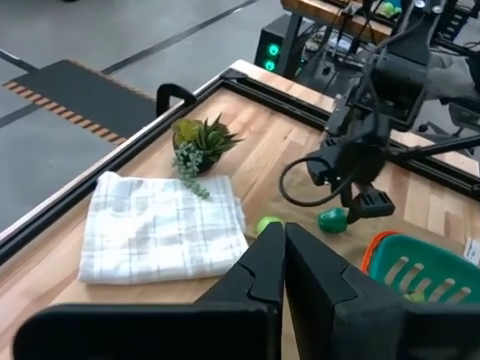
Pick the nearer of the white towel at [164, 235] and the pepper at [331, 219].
white towel

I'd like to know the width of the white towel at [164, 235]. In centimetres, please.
24.3

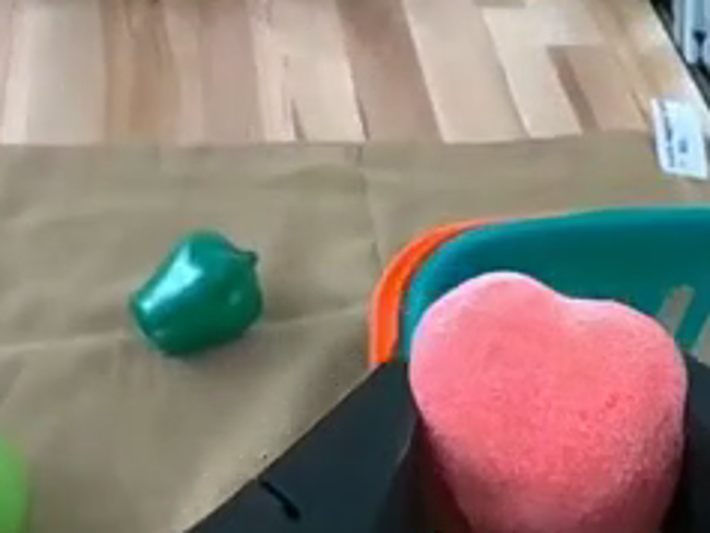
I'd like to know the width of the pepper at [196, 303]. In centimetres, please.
5.4

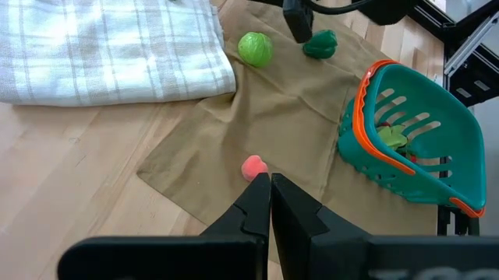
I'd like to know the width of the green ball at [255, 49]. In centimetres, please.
5.0

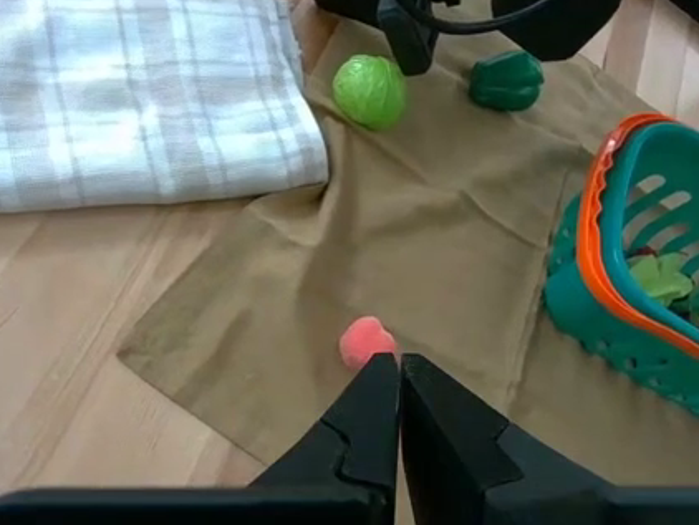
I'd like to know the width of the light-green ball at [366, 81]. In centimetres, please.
4.8

